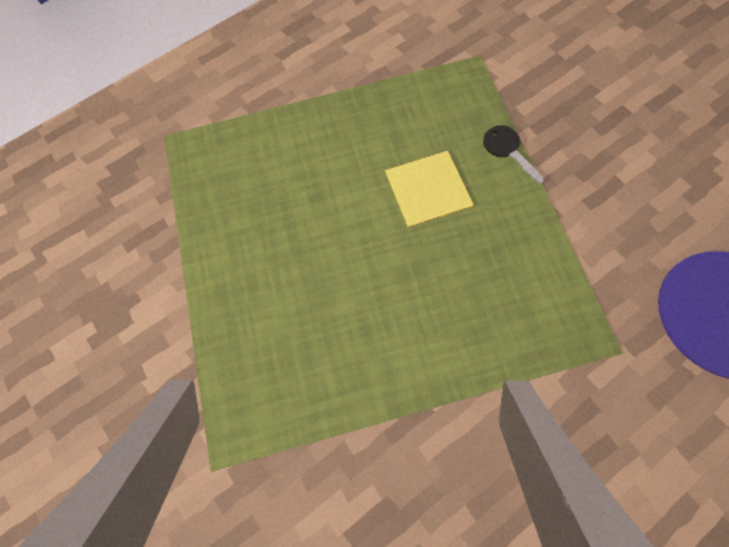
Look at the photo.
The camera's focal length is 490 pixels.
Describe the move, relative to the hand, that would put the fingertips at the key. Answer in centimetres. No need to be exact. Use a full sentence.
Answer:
To touch the key, the robot must shift its gripper 11 cm to the right, 2 cm up and 29 cm forward.
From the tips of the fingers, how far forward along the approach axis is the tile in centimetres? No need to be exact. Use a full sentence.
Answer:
The along-axis distance from the fingertips to the tile works out to 27 cm.
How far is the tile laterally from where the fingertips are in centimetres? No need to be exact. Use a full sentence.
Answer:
The horizontal offset in the image from the tool tip to the tile is 5 cm to the right.
